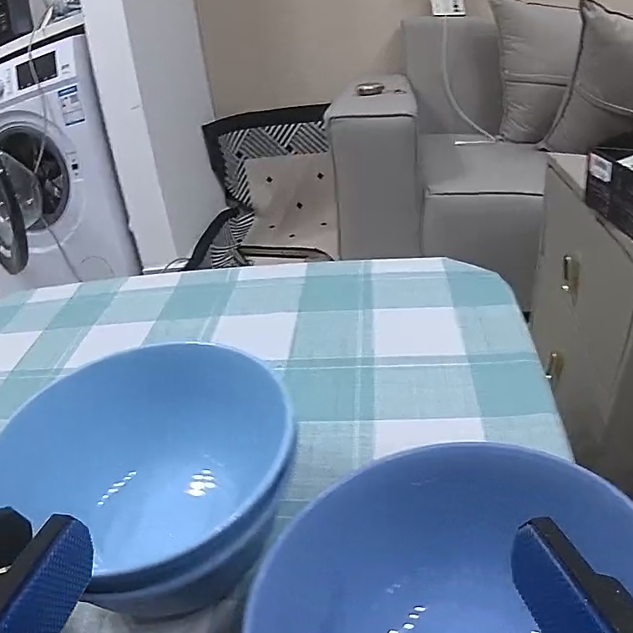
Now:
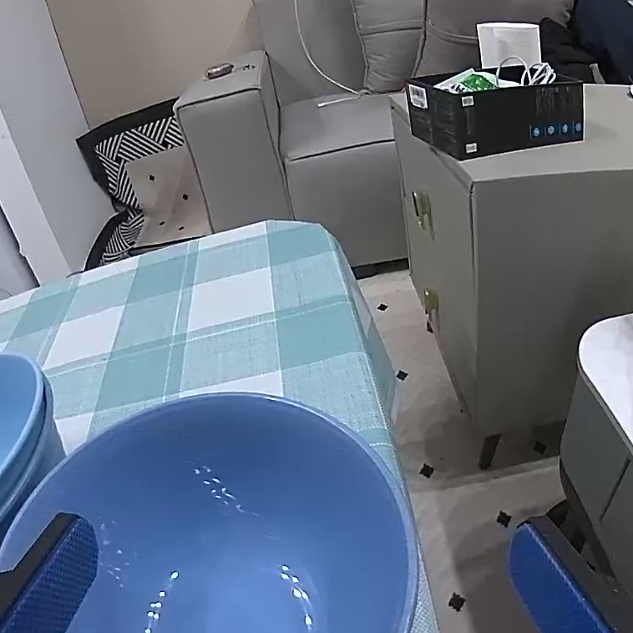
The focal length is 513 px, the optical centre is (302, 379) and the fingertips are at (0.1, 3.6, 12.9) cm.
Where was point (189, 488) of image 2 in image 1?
[451, 530]
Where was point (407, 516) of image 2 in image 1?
out of view
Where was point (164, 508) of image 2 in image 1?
[422, 545]
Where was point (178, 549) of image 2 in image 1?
[422, 589]
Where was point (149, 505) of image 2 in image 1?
[408, 542]
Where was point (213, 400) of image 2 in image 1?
[497, 450]
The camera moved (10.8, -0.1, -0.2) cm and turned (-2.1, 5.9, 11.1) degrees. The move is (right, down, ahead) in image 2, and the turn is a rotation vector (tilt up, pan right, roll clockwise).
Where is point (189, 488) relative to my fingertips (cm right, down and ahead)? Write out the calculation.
Same point in image 1: (451, 530)
Lens distortion: noticeable, but triangulation still works here
Without the rotation = (451, 530) rotated by (2.1, -5.9, -11.1) degrees = (418, 481)
Parallax in x = 418 - 189 = 229 px
Pixels from centre = 418 - 302 = 116 px
Depth = (focal length * move right - pixels from centre * move ahead) / parallax = (513 * 10.8 - 116 * (-0.2)) / 229 = (5540.4 - (-23.2)) / 229 = 5563.6 / 229 = 24.3 cm
Right of the camera: about -5.5 cm
Down from the camera: about 5.3 cm
Offset = (right, down, depth) - fingertips = (-5.5, 5.3, 24.3) - (0.1, 3.6, 12.9) = (-5.6, 1.7, 11.4) cm
Between the fingers? no
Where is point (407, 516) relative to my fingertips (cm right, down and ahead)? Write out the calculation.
Same point in image 1: out of view, so can't triangulate
Depth: about 16.1 cm
Right of the camera: about 3.4 cm
Down from the camera: about 4.5 cm
Offset = (right, down, depth) - fingertips = (3.4, 4.5, 16.1) - (0.1, 3.6, 12.9) = (3.3, 0.9, 3.2) cm
Between the fingers? no
